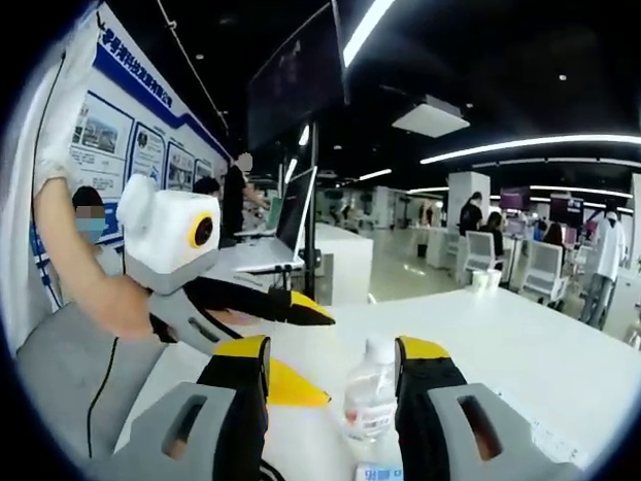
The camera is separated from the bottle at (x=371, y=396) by 16 centimetres.
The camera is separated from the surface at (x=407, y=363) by 7 centimetres.
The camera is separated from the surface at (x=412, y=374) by 6 centimetres.
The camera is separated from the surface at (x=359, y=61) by 184 centimetres.
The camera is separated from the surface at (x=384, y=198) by 492 centimetres.
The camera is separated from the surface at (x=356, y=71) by 206 centimetres.
